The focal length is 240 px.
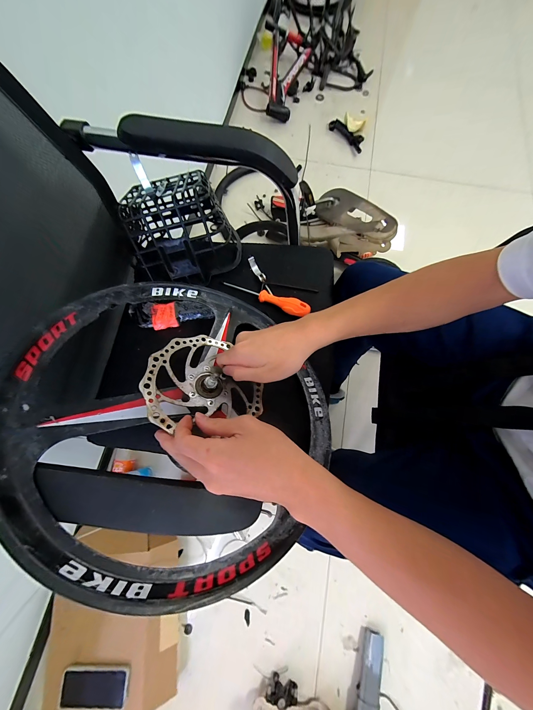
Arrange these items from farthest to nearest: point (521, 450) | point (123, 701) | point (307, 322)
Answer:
point (123, 701), point (521, 450), point (307, 322)

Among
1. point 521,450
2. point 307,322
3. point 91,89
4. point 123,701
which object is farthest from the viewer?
point 91,89

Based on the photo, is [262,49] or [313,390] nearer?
[313,390]

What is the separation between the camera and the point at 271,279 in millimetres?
505

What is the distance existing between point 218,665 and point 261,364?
97.1 cm

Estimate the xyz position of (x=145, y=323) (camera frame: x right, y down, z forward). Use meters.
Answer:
(-0.245, -0.064, 0.487)

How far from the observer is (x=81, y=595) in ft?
0.625

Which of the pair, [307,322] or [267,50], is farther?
[267,50]

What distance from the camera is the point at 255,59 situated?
1.449 m

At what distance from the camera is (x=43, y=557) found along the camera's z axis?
195mm

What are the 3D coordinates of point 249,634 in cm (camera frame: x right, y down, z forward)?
(-4.9, 81.8, 70.3)

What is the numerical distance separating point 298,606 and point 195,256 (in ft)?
3.337

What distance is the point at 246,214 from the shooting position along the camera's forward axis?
3.703ft

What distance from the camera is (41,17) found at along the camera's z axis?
1.040 meters

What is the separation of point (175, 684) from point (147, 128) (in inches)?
49.40

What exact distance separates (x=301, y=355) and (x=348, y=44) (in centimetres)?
193.8

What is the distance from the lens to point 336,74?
1.341 meters

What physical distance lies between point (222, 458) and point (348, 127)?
1.737m

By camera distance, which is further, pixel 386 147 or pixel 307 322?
pixel 386 147

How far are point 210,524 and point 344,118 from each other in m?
1.776

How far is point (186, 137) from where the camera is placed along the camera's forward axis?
1.165 feet

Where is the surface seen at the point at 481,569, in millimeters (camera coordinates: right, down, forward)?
(183, 183, 206)

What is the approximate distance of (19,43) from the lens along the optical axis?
1115mm
